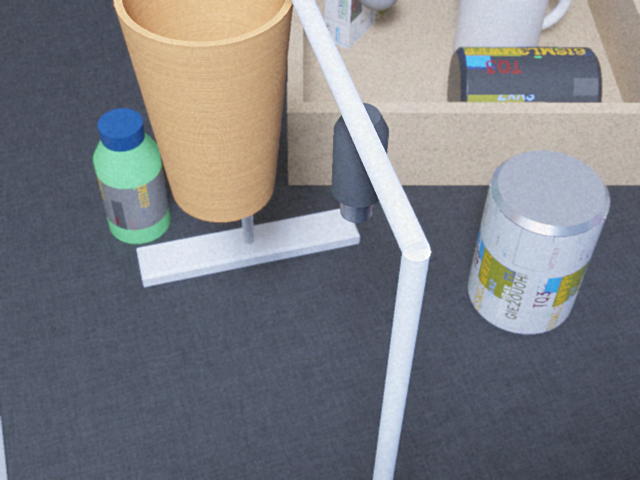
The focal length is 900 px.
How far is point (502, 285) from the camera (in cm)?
58.7
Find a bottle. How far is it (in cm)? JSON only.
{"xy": [131, 178], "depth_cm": 61.8}
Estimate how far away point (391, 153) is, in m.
0.69
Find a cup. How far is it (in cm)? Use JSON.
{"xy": [213, 96], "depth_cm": 35.5}
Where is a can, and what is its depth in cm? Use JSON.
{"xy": [536, 240], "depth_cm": 54.4}
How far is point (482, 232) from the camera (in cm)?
58.7
